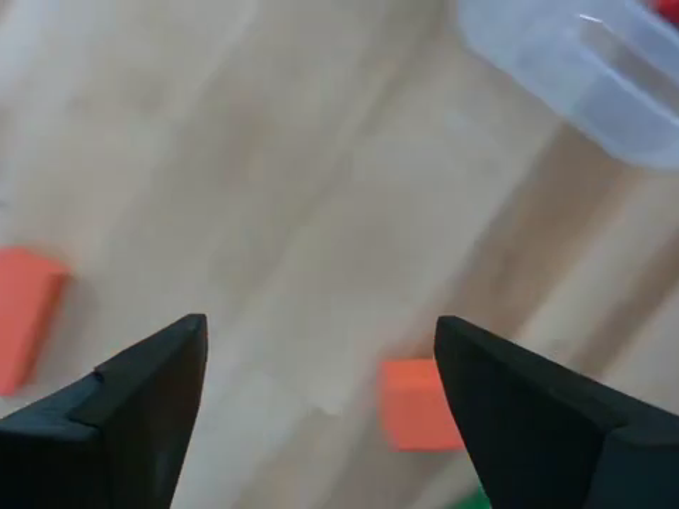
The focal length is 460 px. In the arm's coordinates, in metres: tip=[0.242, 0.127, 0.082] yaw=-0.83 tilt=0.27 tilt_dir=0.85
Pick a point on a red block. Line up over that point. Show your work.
Red block: pixel (416, 416)
Going straight down, the gripper lands at: (319, 282)
Offset right in the image ≈ 0.039 m
Offset up in the image ≈ -0.052 m
Image right, in the arm's axes = (cos(yaw), sin(yaw)) = (cos(-0.83), sin(-0.83)) = (0.675, -0.738)
Image up, in the arm's axes = (-sin(yaw), cos(yaw)) = (0.738, 0.675)
Move = offset right × image right + offset up × image up = 0.039 × (0.675, -0.738) + (-0.052) × (0.738, 0.675) = (-0.012, -0.064) m
Goal = tip + move = (0.242, 0.127) + (-0.012, -0.064) = (0.230, 0.063) m
Length of the move = √((-0.012)² + (-0.064)²) = 0.065 m
Lined up to begin with (within 0.02 m)? 0.065 ≥ 0.02, so no
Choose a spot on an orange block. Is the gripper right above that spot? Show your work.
Orange block: pixel (23, 282)
Going straight down, the gripper lands at: (319, 282)
Offset right in the image ≈ -0.127 m
Offset up in the image ≈ 0.004 m
Image right, in the arm's axes = (cos(yaw), sin(yaw)) = (cos(-0.83), sin(-0.83)) = (0.675, -0.738)
Image up, in the arm's axes = (-sin(yaw), cos(yaw)) = (0.738, 0.675)
Move = offset right × image right + offset up × image up = -0.127 × (0.675, -0.738) + 0.004 × (0.738, 0.675) = (-0.083, 0.096) m
Goal = tip + move = (0.242, 0.127) + (-0.083, 0.096) = (0.159, 0.223) m
Length of the move = √((-0.083)² + 0.096²) = 0.127 m
Lined up (within 0.02 m)? 0.127 ≥ 0.02, so no
